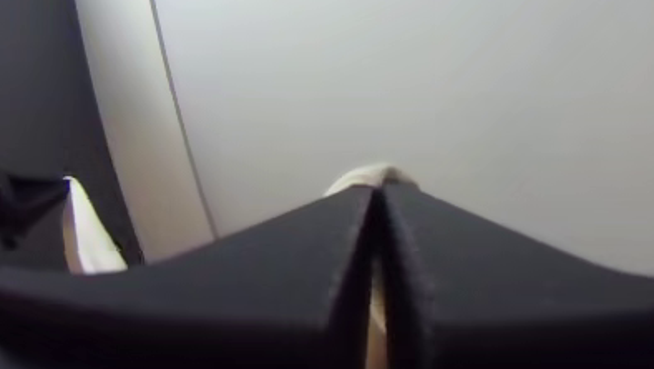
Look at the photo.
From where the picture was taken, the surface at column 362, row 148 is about 0.98 meters away.
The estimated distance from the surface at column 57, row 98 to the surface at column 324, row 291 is 1.87 meters.
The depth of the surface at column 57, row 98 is 1.69 meters.
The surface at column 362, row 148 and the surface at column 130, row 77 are 0.85 meters apart.
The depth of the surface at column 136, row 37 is 1.43 meters.
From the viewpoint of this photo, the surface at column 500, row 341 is 0.04 meters away.
